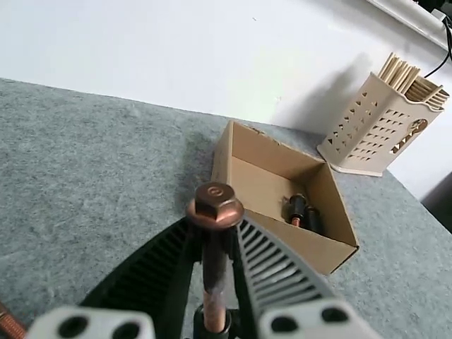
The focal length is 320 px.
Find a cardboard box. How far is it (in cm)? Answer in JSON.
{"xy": [265, 171], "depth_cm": 44.9}
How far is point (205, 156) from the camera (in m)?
0.414
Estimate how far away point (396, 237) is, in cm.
47.3
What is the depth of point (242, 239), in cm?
10.8
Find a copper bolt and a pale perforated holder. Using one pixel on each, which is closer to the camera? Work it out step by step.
Copper bolt: at (13, 328), depth: about 18.5 cm
Pale perforated holder: at (380, 123), depth: about 49.9 cm
Compare the depths: 18.5 < 49.9
Closer to the camera: copper bolt
